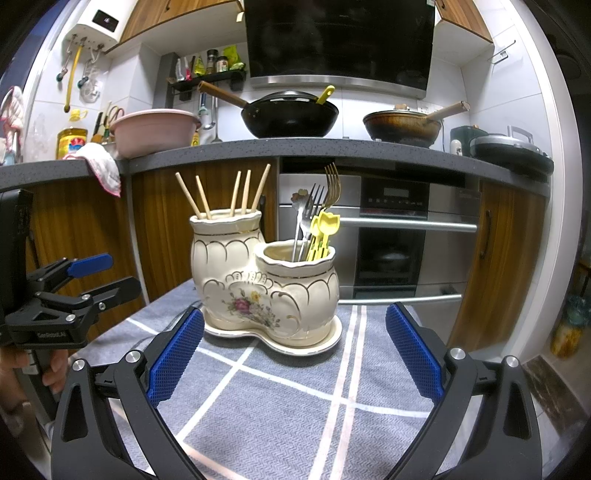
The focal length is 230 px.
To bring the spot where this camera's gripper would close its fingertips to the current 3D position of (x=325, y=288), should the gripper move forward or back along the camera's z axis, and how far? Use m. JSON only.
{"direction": "forward", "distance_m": 0.084}

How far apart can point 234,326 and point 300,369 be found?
0.09m

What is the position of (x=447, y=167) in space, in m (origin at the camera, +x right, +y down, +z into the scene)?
(0.385, -0.195, 0.462)

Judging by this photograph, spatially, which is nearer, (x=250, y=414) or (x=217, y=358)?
(x=250, y=414)

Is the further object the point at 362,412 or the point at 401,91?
the point at 401,91

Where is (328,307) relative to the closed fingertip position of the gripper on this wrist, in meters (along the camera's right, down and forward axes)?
(0.031, 0.027, 0.089)

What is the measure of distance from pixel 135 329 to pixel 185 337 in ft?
0.86

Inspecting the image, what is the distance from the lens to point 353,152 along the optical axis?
1.558 ft

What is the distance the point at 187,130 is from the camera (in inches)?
22.08

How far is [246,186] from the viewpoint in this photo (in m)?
0.29

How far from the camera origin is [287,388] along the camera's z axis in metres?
0.19

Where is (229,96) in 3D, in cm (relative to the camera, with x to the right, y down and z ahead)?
(-19.4, -43.2, 54.8)

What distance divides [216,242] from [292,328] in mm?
115

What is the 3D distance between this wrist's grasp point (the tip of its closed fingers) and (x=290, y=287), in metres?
0.07

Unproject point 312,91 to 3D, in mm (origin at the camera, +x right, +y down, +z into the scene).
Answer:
(80, -760, 950)

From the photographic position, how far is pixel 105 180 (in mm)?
403

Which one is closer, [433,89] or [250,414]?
[250,414]

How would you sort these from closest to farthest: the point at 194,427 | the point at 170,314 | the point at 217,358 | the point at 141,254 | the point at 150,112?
the point at 194,427 → the point at 217,358 → the point at 170,314 → the point at 150,112 → the point at 141,254

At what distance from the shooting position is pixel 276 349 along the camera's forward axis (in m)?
0.22

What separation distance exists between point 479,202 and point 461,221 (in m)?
0.09

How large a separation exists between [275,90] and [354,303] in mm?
1038

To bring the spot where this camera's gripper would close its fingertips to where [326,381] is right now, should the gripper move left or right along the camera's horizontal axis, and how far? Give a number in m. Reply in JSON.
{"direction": "right", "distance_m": 0.030}

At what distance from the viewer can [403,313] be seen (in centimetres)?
9.0

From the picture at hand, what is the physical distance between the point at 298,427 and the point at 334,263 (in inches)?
17.88

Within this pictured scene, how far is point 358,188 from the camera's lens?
52.4 centimetres

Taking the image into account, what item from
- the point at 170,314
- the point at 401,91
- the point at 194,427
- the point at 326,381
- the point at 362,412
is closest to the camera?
the point at 194,427

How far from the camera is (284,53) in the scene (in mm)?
781
